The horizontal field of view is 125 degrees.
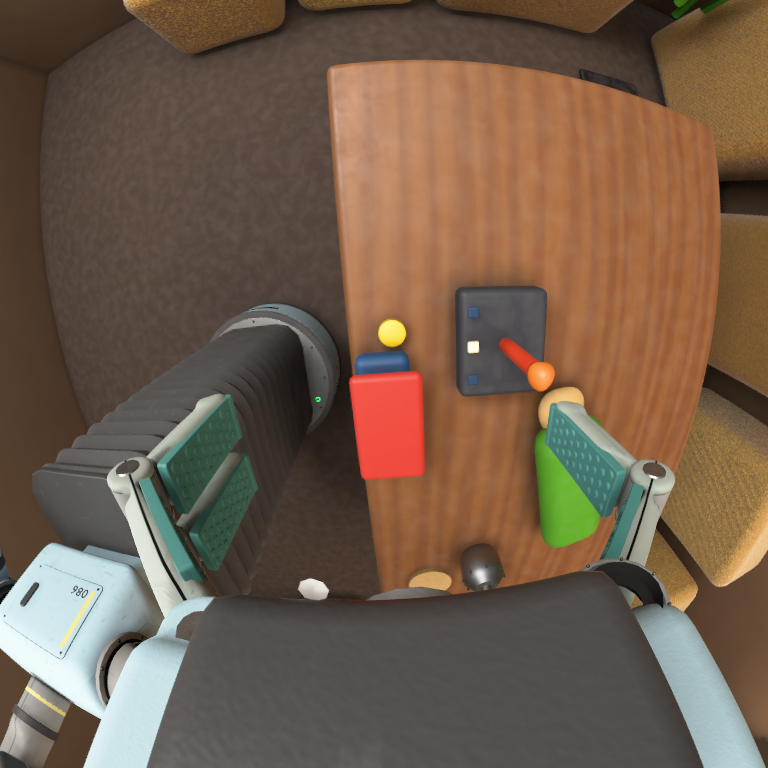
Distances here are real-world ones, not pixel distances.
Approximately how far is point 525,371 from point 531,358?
20 millimetres

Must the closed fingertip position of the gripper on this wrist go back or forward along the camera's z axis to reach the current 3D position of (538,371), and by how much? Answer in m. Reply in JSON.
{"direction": "forward", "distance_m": 0.262}

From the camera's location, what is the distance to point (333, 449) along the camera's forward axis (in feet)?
5.15

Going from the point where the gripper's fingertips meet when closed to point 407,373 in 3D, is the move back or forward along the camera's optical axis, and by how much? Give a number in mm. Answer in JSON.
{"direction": "forward", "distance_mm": 390}

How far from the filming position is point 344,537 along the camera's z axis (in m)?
1.79

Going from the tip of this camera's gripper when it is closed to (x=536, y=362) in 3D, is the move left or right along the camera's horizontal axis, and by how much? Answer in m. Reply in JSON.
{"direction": "right", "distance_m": 0.183}

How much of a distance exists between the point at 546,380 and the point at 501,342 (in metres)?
0.15

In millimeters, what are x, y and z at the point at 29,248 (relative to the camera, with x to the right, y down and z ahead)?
(-1822, -696, 1050)

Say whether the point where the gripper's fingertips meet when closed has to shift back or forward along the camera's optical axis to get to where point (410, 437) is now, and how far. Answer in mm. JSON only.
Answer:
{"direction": "forward", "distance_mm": 423}

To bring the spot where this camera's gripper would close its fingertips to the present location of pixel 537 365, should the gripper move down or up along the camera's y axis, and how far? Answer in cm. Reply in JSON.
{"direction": "up", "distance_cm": 4.2}

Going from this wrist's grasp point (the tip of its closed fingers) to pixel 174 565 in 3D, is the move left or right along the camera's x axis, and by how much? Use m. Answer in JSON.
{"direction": "left", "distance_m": 0.042}

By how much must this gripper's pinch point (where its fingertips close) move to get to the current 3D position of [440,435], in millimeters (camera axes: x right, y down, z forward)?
(102, 78, 524)

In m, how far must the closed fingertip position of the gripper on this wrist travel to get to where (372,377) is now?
0.39

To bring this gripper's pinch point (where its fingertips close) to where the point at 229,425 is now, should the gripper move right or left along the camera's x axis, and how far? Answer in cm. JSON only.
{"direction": "left", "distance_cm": 6.1}

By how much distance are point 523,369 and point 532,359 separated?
1.8cm

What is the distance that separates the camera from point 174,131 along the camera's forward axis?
102.2cm

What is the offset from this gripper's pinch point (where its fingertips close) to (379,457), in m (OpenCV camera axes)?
(-0.012, 0.101, 0.437)

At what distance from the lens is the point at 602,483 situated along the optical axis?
0.295ft

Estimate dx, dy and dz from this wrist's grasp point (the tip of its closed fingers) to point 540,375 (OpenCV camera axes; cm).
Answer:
(18.1, -3.0, 26.0)

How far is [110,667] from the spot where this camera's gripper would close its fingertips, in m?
0.39
